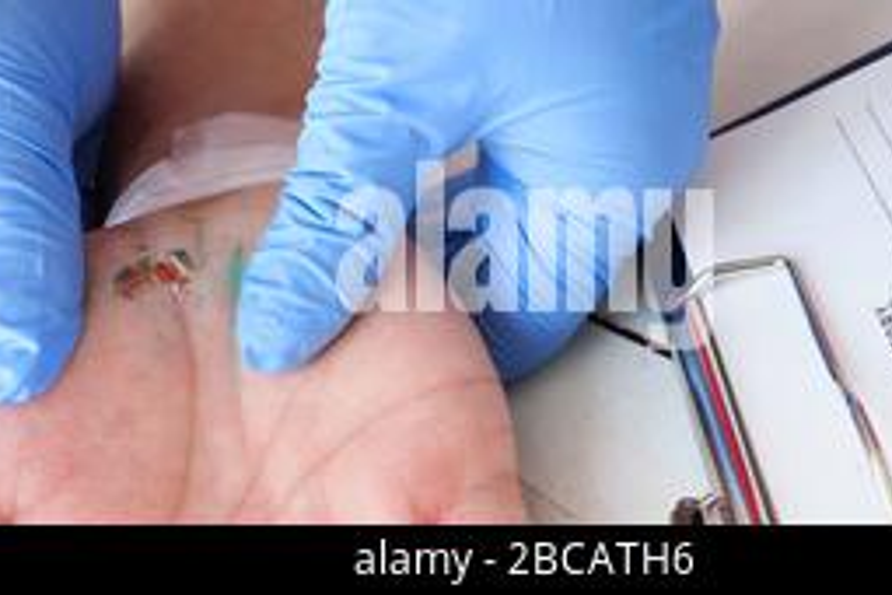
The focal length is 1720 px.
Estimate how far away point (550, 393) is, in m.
0.355
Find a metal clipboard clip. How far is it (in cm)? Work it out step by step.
Position in the image: (778, 400)
Endpoints: (711, 267), (827, 519)
Apparent span = √((827 − 711)² + (519 − 267)²) = 277 px
Real span ≈ 5.2 cm
Depth = focal length × real span / apparent span = 1720 × 5.2 / 277 = 32.3 cm
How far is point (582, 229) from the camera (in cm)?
33.3
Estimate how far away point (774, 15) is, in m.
0.418
